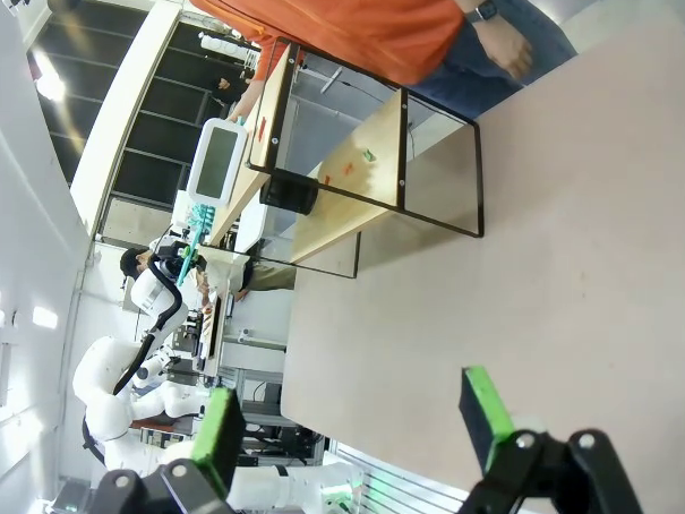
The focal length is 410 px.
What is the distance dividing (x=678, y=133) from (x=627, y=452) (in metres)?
0.342

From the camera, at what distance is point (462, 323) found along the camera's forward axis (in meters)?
0.590

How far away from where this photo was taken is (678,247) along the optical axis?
30.9 cm

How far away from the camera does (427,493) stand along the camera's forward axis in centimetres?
73.8

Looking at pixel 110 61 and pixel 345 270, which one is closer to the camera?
pixel 345 270

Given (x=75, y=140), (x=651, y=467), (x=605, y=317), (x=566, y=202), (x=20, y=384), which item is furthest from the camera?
(x=75, y=140)

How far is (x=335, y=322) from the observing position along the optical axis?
973 mm

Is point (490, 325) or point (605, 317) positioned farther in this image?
point (490, 325)

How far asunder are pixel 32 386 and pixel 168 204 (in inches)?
123.04

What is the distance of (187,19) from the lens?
5486mm

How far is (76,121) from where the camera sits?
4.750 m

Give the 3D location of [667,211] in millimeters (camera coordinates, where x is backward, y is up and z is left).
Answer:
(-327, 49, -341)

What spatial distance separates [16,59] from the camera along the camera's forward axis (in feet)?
5.371

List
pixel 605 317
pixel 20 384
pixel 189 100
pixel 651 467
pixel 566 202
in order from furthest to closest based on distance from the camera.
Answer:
1. pixel 189 100
2. pixel 20 384
3. pixel 566 202
4. pixel 605 317
5. pixel 651 467

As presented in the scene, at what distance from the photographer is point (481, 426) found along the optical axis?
10.8 centimetres

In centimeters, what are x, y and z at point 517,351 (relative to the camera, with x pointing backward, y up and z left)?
(-48.1, -12.1, -22.6)

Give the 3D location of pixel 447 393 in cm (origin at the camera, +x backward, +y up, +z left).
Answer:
(-57.9, -20.6, -16.0)

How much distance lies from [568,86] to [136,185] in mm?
5803

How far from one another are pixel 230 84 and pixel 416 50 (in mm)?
5819

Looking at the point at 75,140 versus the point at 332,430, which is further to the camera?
the point at 75,140

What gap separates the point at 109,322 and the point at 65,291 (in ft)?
3.328

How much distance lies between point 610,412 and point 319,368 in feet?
2.442

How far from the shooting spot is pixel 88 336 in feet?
16.308
